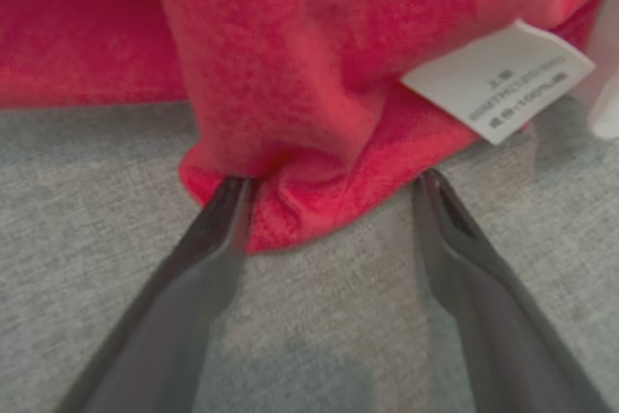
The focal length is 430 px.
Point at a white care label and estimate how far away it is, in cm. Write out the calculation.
Location: (502, 81)
Opposite edges: (446, 112), (553, 34)
Size in the image = sqrt((553 - 446)**2 + (112 - 34)**2) = 132 px
True size ~ 2.5 cm
Distance = focal length * true size / size in the image = 430 * 2.5 / 132 = 8.1 cm
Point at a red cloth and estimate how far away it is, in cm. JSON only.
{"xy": [303, 206], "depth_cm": 9.2}
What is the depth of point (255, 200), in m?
0.094
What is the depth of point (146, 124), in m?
0.098
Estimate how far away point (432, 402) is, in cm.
8.6
